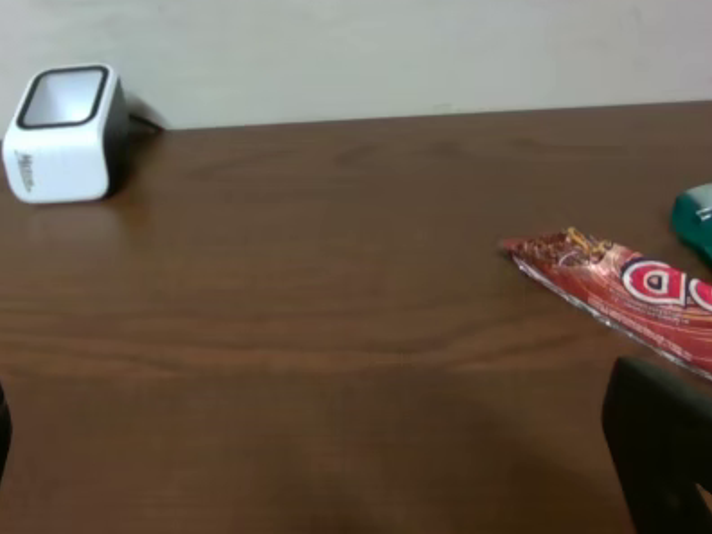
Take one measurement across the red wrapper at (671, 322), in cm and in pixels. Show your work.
True size ≈ 4.0 cm
Endpoints: (658, 349), (693, 279)
Apparent size = √((693 - 658)² + (349 - 279)²) = 78 px
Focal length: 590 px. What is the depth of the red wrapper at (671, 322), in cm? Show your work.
Distance = focal length · true size / apparent size = 590 · 4.0 / 78 = 30.3 cm
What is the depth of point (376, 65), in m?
0.574
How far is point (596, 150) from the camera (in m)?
0.500
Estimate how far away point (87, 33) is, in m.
0.577
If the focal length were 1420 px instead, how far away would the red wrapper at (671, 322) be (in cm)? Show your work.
Distance = focal length · true size / apparent size = 1420 · 4.0 / 78 = 72.8 cm
